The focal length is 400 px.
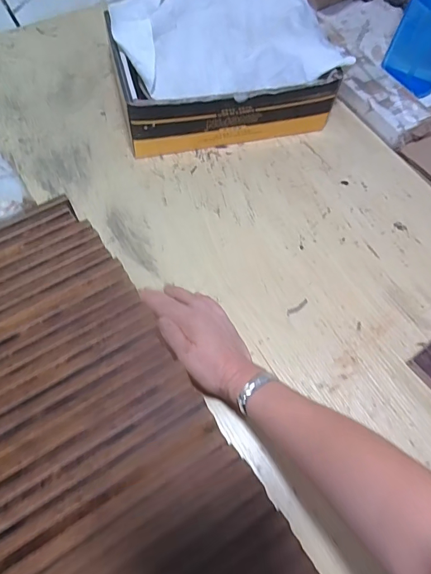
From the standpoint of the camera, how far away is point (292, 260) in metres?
0.54

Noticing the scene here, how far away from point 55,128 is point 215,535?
1.978 feet

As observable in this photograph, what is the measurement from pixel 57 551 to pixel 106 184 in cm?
45.2

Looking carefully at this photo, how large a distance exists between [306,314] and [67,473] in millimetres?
317

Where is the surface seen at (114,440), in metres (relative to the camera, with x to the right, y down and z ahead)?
(-0.096, 0.145, 0.373)

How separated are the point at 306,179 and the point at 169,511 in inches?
18.86

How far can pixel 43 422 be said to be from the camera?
37.5cm

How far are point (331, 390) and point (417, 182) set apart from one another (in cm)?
36.6

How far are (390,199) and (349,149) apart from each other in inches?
4.25

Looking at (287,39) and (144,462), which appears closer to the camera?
(144,462)

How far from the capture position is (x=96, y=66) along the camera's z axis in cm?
69.9

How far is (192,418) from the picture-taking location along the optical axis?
385 mm

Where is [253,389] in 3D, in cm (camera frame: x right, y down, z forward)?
(3.6, 10.0, 38.9)

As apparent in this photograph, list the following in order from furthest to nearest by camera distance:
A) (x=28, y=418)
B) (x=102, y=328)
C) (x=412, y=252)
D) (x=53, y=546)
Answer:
(x=412, y=252) → (x=102, y=328) → (x=28, y=418) → (x=53, y=546)

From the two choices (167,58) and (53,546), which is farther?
(167,58)

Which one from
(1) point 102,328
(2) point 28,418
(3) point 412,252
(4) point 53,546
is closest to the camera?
(4) point 53,546

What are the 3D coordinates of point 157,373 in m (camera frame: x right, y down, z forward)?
(-0.059, 0.088, 0.406)

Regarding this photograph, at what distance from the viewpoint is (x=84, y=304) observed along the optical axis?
0.43 m

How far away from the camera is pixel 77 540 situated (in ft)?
1.09

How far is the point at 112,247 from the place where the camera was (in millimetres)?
532

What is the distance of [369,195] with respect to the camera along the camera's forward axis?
60.8 centimetres

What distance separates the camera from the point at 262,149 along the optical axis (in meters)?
0.64

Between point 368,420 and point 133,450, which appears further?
point 368,420
